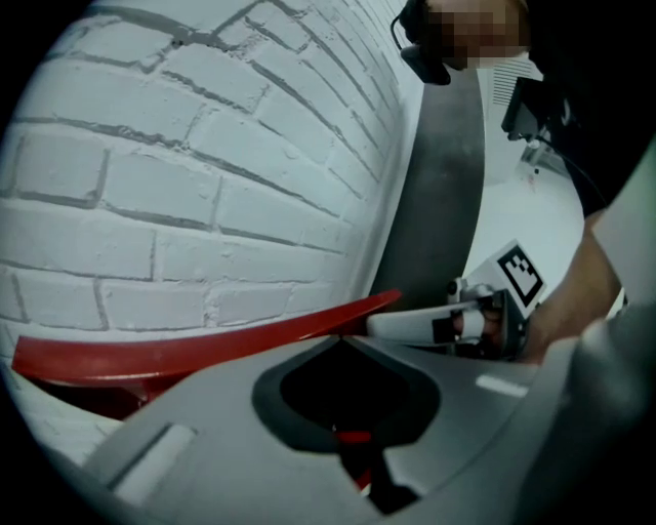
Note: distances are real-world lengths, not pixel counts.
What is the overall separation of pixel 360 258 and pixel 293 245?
18.3cm

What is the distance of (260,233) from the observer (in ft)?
0.591

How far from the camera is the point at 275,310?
23.5 cm

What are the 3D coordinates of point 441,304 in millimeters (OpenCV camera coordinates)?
(252, 98, 305)

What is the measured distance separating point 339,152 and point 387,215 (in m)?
0.212

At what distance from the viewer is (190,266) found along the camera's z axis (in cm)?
12.8

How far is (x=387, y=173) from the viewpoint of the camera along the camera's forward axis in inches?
13.23

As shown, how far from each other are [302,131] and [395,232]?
1.021 ft

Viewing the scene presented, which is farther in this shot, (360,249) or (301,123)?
(360,249)

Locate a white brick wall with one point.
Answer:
(153,185)

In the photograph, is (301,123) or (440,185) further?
(440,185)

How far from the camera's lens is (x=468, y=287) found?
0.438ft

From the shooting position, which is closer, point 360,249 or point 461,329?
point 461,329

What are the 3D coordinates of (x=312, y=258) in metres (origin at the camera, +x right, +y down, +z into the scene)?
(-0.033, -0.004, 0.262)

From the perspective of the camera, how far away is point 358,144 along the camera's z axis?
250 millimetres

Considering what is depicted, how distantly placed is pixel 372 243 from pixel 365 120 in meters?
0.271

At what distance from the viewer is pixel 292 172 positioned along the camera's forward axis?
18.2cm

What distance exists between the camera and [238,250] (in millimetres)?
165
